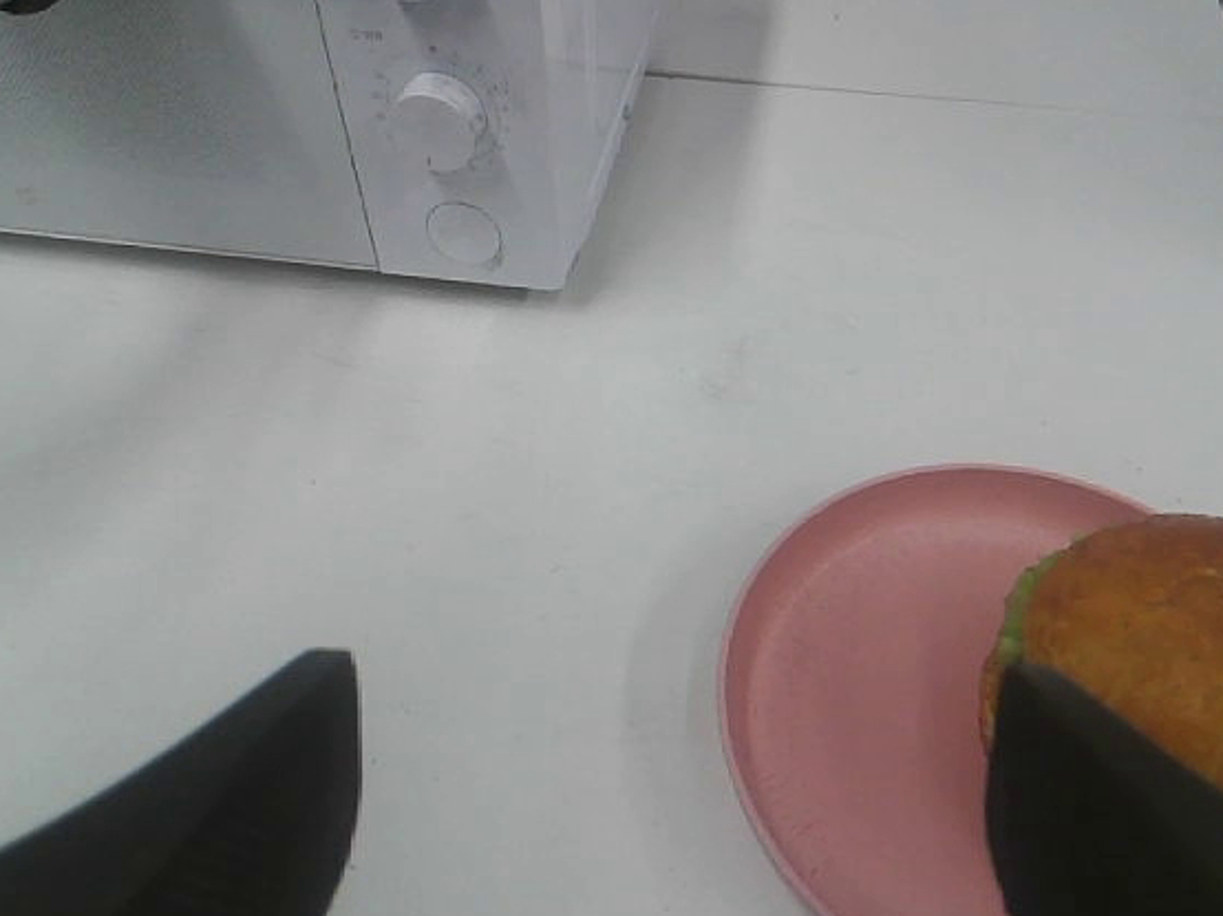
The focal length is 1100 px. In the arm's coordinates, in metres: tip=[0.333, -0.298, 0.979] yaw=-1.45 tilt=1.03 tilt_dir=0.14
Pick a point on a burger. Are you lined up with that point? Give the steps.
Burger: pixel (1195, 645)
Going straight down, the gripper lands: below the picture
Error right in the picture ≈ 0.137 m
Error up in the picture ≈ 0.092 m
Picture right, in the arm's axes = (cos(yaw), sin(yaw)) = (cos(-1.45), sin(-1.45)) = (0.121, -0.993)
Picture up, in the arm's axes = (-sin(yaw), cos(yaw)) = (0.993, 0.121)
Move = error right × picture right + error up × picture up = 0.137 × (0.121, -0.993) + 0.092 × (0.993, 0.121) = (0.108, -0.125) m
Target = tip + move = (0.333, -0.298) + (0.108, -0.125) = (0.441, -0.423) m
Distance to move = √(0.108² + (-0.125)²) = 0.165 m
Lined up (within 0.02 m)? 0.165 ≥ 0.02, so no
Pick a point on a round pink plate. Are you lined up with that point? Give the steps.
Round pink plate: pixel (864, 731)
Going straight down, the gripper lands: below the picture
Error right in the picture ≈ 0.060 m
Error up in the picture ≈ 0.107 m
Picture right, in the arm's axes = (cos(yaw), sin(yaw)) = (cos(-1.45), sin(-1.45)) = (0.121, -0.993)
Picture up, in the arm's axes = (-sin(yaw), cos(yaw)) = (0.993, 0.121)
Move = error right × picture right + error up × picture up = 0.060 × (0.121, -0.993) + 0.107 × (0.993, 0.121) = (0.114, -0.047) m
Target = tip + move = (0.333, -0.298) + (0.114, -0.047) = (0.447, -0.345) m
Distance to move = √(0.114² + (-0.047)²) = 0.123 m
Lined up (within 0.02 m)? 0.123 ≥ 0.02, so no
